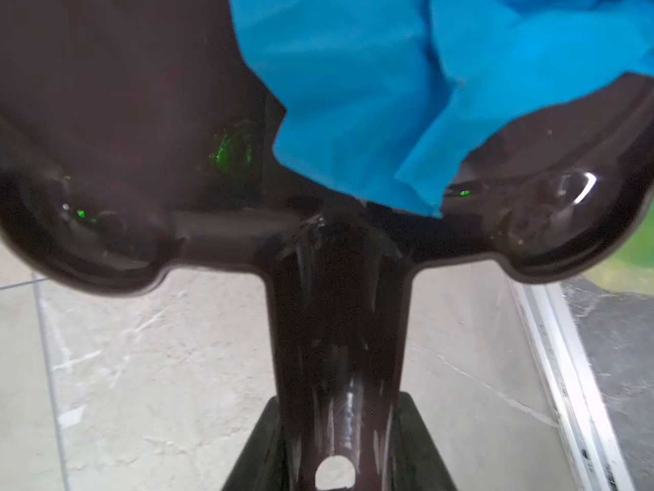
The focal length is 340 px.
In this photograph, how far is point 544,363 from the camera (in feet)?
1.426

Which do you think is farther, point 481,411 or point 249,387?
point 481,411

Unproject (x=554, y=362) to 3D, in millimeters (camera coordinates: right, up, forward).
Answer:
(275, -131, 414)

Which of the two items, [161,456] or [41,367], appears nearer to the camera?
[41,367]

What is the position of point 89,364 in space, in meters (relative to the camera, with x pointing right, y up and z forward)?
(-0.163, -0.075, 0.249)

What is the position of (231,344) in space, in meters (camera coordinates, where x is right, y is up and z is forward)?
(-0.078, -0.075, 0.291)

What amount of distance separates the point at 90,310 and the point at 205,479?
5.60 inches

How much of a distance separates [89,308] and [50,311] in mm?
22

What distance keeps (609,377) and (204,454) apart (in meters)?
0.375

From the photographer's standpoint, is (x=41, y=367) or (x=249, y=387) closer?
(x=41, y=367)

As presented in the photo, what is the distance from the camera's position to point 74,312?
251 mm

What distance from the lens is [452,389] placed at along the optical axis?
0.383 metres

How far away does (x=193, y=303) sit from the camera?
28.5 cm

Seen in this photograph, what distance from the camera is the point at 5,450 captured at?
22.5 cm

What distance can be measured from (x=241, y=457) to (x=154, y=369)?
234mm

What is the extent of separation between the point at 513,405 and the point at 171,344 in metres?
0.390

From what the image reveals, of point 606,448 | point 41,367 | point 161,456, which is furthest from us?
point 606,448

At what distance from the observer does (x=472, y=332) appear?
411 millimetres

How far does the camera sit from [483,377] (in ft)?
1.332

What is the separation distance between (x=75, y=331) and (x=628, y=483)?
51.1 centimetres

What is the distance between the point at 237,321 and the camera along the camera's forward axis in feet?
0.973

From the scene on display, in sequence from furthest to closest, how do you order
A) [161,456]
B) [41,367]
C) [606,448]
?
1. [606,448]
2. [161,456]
3. [41,367]

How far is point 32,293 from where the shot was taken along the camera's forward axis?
24.2 centimetres
